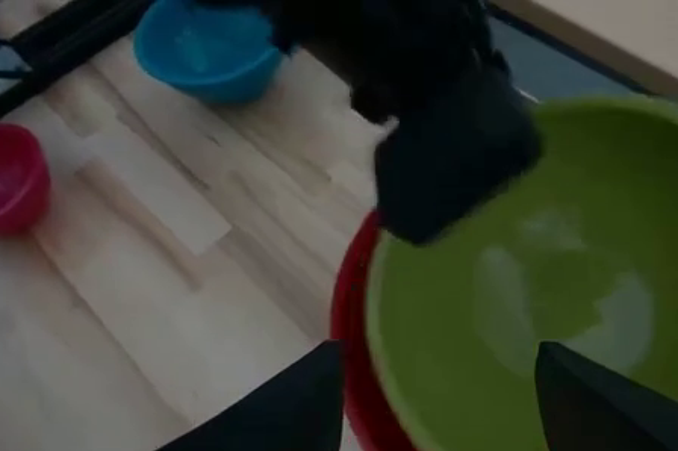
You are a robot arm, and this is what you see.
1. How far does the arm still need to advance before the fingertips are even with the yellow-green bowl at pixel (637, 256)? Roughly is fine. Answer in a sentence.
Only counting the approach direction, the yellow-green bowl at pixel (637, 256) is forward of the fingertip plane by 19 centimetres.
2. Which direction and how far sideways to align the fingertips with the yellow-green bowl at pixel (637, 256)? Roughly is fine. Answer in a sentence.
Measured left/right from the fingertips, the yellow-green bowl at pixel (637, 256) sits 14 centimetres to the right.
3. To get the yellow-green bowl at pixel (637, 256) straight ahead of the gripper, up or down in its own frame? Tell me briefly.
Move the gripper down.
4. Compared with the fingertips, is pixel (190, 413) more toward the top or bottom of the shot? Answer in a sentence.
Pixel (190, 413) is nearer the bottom of the shot than the fingertips.
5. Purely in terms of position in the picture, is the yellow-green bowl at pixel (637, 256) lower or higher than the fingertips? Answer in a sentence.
The yellow-green bowl at pixel (637, 256) is higher in the picture.
